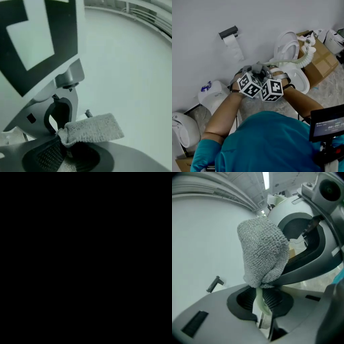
(1) How much more remote from the camera is the spot at <117, 141> than the grey knitted cloth near <92, 127>, in cm?
Solution: 43.1
(2) quick q: the spot at <79, 96> under 30cm from the cam? (yes/no)
Solution: no
(3) Given 100cm, is the spot at <122, 102> nearer the camera than that? (yes/no)
Solution: yes
(4) Estimate the distance from the camera to the spot at <84, 63>. Answer in cm.
Solution: 84.4
(5) How much distance separates the camera from the spot at <132, 56>, in cm?
Solution: 72.1
(6) Depth reading at the spot at <105, 104>, in cm?
Solution: 63.5
(7) What's the distance from my viewpoint to the spot at <80, 103>, in cm?
Solution: 69.5
